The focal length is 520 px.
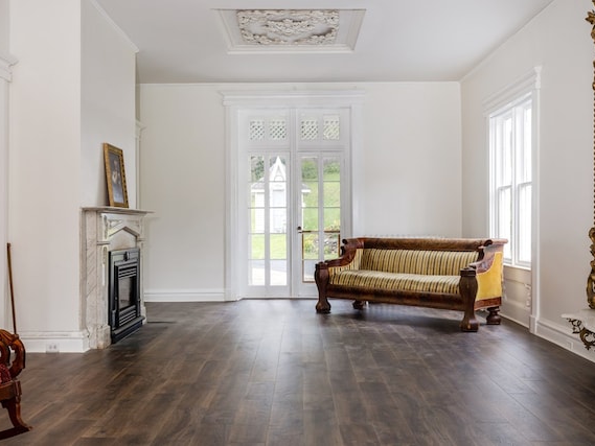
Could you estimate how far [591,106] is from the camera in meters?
4.00

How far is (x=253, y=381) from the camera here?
3414 mm

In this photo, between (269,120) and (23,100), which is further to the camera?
(269,120)

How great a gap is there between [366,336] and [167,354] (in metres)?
1.81

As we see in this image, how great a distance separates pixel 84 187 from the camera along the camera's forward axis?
171 inches

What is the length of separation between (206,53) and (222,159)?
159 cm

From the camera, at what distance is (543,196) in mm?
4793

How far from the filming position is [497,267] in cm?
544

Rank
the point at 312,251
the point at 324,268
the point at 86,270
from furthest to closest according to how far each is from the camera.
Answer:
the point at 312,251
the point at 324,268
the point at 86,270

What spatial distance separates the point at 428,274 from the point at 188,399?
3.85 metres

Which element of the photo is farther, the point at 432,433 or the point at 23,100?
the point at 23,100

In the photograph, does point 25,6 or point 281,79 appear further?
point 281,79

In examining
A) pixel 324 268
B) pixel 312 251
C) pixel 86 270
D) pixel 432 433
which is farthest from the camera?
pixel 312 251

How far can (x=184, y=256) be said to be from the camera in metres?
7.13

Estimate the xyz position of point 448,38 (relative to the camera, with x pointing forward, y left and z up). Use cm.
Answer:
(559, -161, 199)

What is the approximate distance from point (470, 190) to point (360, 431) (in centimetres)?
501

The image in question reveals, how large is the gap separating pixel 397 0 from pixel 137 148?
159 inches

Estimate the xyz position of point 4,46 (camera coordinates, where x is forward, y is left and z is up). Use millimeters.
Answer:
(4233, 2412, 1455)

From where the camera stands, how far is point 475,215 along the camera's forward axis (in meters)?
6.74

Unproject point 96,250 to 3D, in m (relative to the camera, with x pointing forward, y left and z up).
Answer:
(4.36, 1.70, -0.23)

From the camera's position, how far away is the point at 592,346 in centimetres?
385

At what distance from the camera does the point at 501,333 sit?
4.92 m

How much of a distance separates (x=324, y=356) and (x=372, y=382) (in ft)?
2.45
